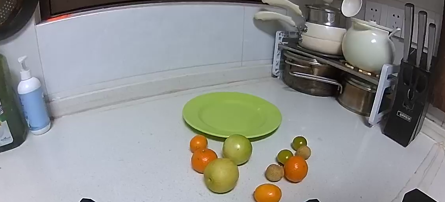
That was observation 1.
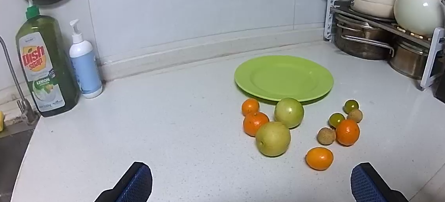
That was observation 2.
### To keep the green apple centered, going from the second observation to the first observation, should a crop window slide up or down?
down

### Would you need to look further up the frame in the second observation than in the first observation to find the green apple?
yes

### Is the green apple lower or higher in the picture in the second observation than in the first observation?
higher

